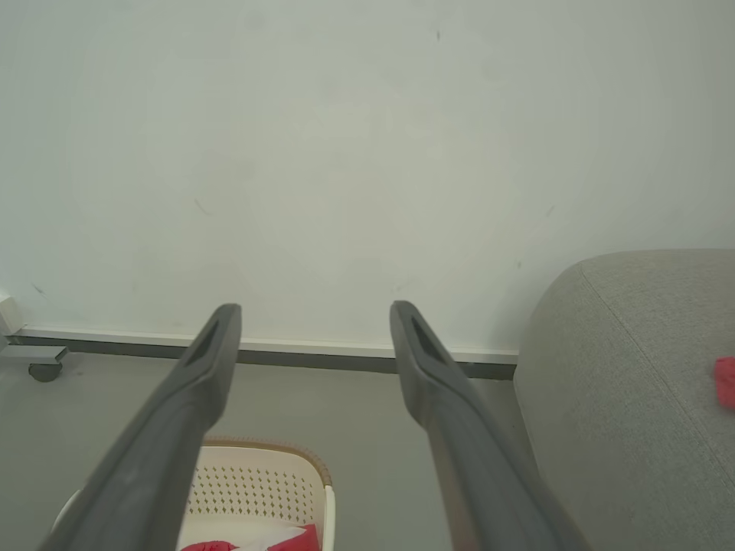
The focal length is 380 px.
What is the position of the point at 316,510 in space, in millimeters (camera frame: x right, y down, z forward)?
(-67, 307, 484)

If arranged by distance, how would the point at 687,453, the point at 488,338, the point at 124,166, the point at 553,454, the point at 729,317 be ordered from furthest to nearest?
the point at 488,338 → the point at 124,166 → the point at 553,454 → the point at 729,317 → the point at 687,453

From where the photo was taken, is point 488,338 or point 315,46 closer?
point 315,46

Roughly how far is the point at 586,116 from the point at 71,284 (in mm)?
964

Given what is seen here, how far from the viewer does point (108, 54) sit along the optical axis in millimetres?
515

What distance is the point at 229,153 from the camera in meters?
0.58

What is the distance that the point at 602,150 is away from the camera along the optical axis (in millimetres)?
557

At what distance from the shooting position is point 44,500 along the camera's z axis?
0.52 metres

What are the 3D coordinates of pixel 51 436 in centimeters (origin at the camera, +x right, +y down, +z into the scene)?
(-57.1, 29.4, 61.2)

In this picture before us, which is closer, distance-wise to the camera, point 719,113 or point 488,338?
point 719,113

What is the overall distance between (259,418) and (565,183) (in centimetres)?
63.2

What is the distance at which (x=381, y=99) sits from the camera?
0.54m

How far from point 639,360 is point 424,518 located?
1.138 feet

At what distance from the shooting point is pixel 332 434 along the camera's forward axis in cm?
64.2

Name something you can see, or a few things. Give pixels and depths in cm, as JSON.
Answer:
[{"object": "seat", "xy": [641, 397], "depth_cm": 34.0}]

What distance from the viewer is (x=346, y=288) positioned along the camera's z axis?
691 mm

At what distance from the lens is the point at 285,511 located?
1.671ft

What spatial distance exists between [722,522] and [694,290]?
9.61 inches
